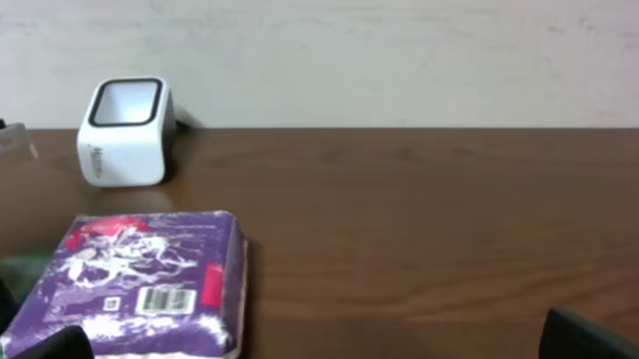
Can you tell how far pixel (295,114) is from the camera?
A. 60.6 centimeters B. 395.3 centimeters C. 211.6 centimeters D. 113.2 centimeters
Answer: A.
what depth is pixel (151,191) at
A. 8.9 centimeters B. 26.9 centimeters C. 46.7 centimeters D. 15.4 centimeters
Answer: C.
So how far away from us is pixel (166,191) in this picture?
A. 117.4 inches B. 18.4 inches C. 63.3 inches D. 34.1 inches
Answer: B.
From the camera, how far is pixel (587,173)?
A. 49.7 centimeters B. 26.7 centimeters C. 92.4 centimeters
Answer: A.
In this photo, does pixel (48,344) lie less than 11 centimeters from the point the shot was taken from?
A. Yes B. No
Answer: A.
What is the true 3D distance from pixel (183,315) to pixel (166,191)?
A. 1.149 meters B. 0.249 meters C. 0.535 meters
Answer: B.
